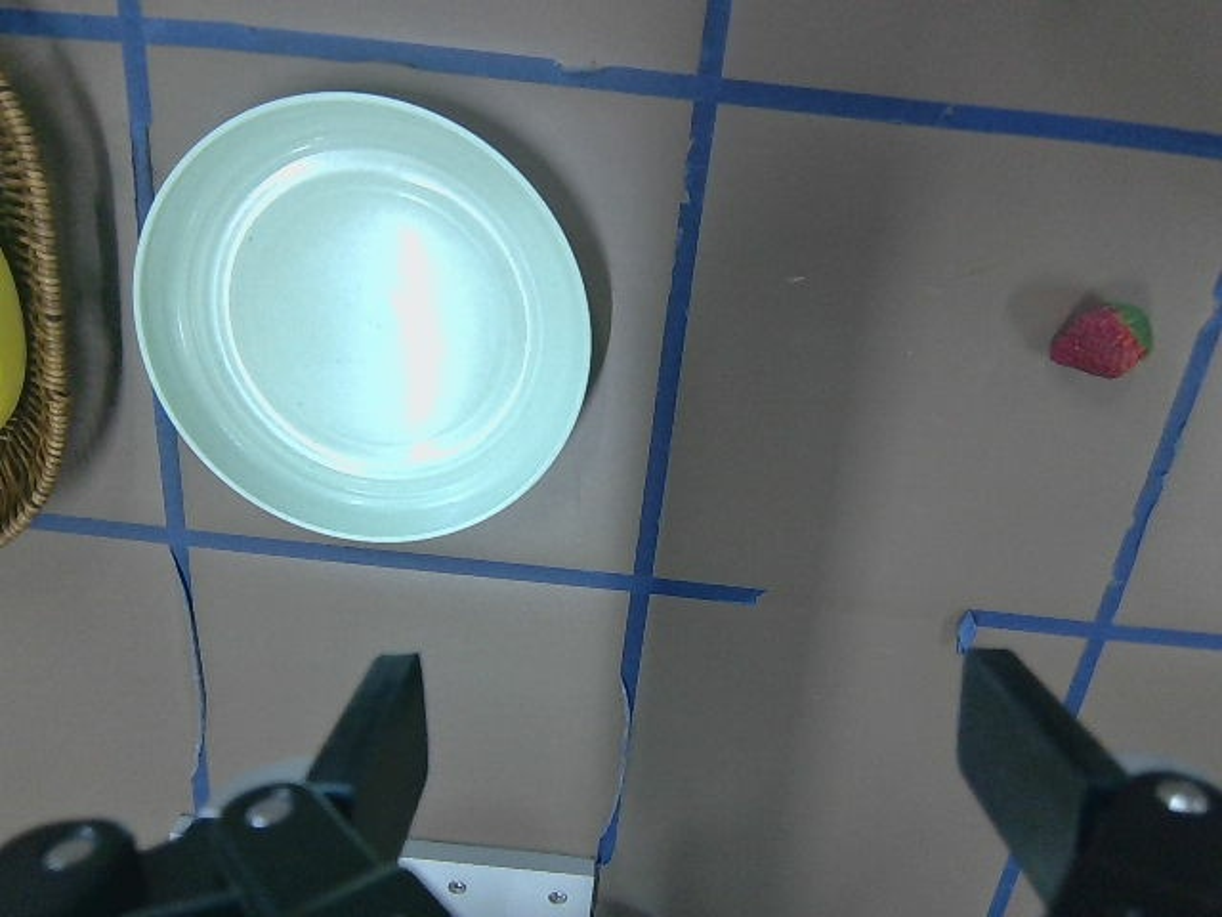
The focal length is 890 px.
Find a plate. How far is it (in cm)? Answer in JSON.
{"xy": [363, 314], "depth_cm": 39.7}
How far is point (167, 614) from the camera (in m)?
0.470
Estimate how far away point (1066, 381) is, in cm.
40.8
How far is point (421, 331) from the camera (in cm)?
39.9
